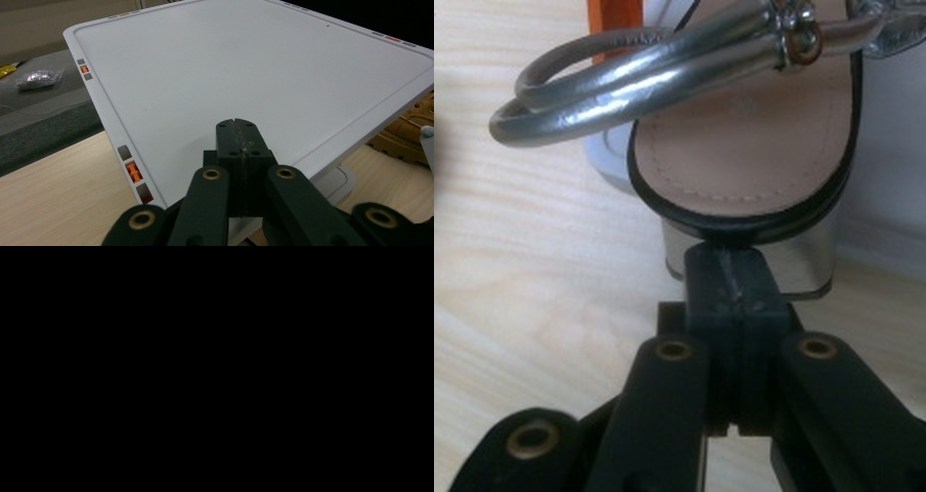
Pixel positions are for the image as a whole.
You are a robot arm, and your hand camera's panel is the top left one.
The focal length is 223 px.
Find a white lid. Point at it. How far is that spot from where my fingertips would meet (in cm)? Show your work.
Where the fingertips would meet: at (235, 138), depth ≈ 11.4 cm
White lid: at (246, 77), depth ≈ 16.3 cm
Ahead = object depth - fingertip depth = 16.3 - 11.4 = 4.9 cm
Right of the fingertips ≈ 1.2 cm
Down from the fingertips ≈ -4.1 cm
Straight-line distance = √(ahead² + right² + down²) = √(4.9² + 1.2² + (-4.1)²) = 6.5 cm
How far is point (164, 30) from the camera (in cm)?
22.3
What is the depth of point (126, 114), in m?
0.14
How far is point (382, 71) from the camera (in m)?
0.16
